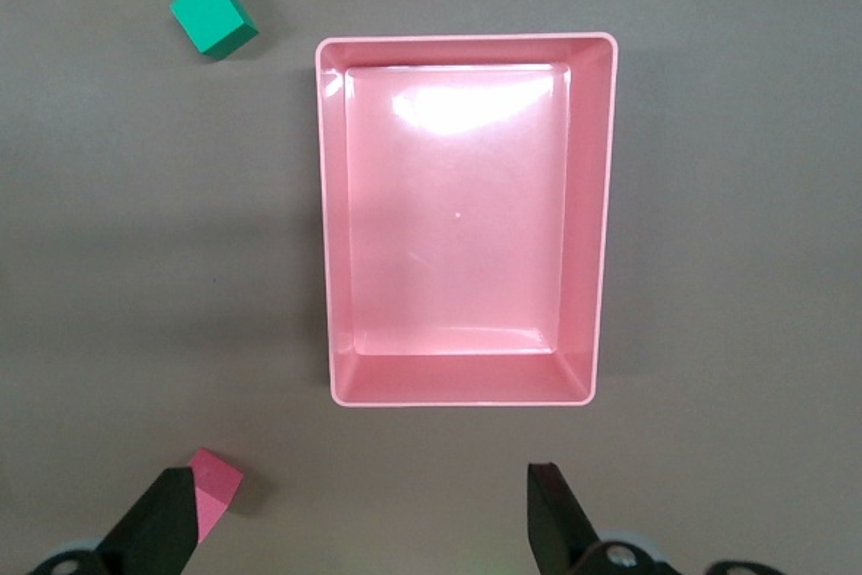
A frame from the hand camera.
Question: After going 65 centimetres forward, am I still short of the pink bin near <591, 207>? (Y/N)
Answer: N

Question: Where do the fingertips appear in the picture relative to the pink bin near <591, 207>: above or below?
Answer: below

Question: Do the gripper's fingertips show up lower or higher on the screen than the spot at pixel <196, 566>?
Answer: higher

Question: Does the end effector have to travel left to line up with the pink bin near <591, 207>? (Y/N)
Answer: N

